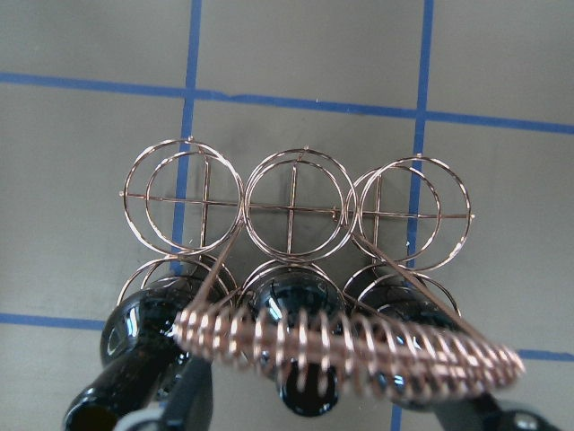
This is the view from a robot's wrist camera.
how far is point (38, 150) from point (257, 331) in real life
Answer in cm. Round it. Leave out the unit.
41
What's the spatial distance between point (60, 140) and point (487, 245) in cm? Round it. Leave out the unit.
45
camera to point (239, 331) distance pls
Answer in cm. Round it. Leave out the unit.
10
